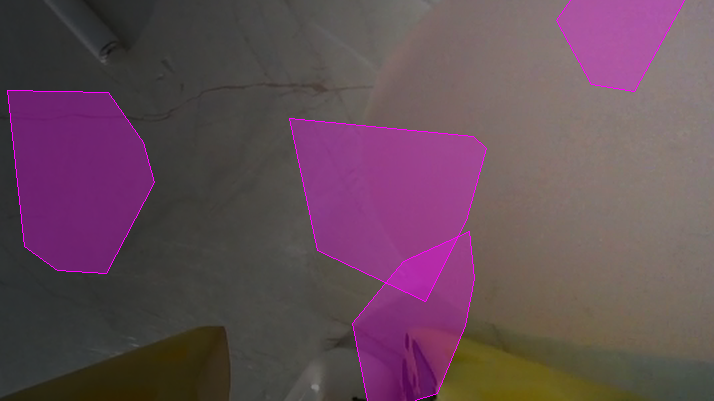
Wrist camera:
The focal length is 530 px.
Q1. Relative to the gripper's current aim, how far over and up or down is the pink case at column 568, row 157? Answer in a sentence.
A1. Along its own axes, the gripper should go toward the pink case at column 568, row 157 by 0.9 in right and 2.0 in up.

